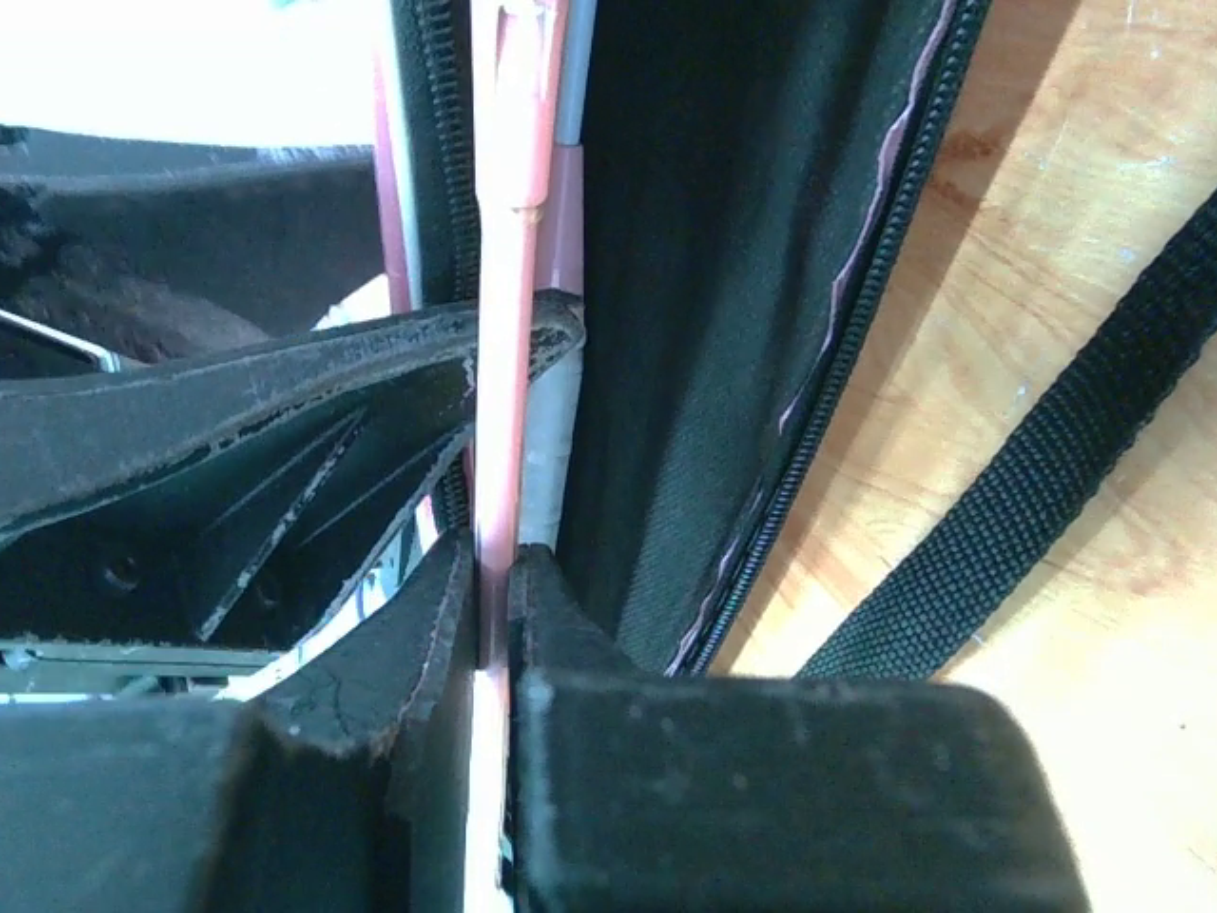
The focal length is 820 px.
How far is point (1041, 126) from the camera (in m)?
0.115
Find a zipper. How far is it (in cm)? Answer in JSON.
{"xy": [961, 38], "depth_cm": 12.0}
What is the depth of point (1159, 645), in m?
0.108
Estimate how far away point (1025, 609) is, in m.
0.125
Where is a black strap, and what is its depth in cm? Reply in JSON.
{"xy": [944, 590], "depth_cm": 13.5}
